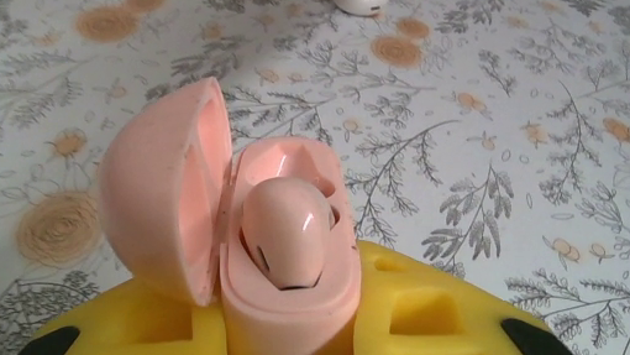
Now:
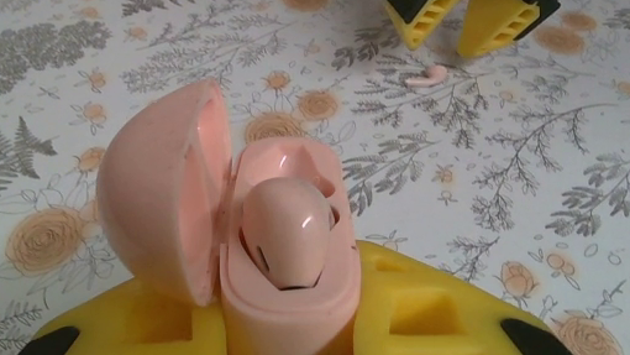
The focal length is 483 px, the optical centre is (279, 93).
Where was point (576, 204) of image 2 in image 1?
[437, 253]
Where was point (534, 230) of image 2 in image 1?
hidden
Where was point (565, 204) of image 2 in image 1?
[426, 256]
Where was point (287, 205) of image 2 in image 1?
moved
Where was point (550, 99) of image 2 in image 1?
[396, 123]
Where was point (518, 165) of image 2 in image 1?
[372, 213]
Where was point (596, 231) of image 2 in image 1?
hidden
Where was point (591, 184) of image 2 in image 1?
[449, 224]
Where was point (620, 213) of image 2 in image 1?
[481, 254]
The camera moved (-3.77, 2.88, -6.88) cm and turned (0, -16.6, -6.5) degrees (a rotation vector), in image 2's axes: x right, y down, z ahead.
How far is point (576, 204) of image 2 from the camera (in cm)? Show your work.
Same point in image 1: (437, 253)
Lens distortion: small
Corrected for the turn = (437, 253) rotated by (0, 16.6, 6.5) degrees = (589, 305)
Disparity in y = 305 - 204 = 101 px
Pixels from centre = 305 - 93 = 212 px
Depth = (focal length * move down - pixels from centre * move ahead) / disparity = (483 * 2.88 - 212 * (-6.88)) / 101 = (1391.04 - (-1458.56)) / 101 = 2849.6 / 101 = 28.2 cm
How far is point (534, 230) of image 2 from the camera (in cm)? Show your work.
Same point in image 1: hidden, so can't triangulate
Depth by eye: about 26.9 cm
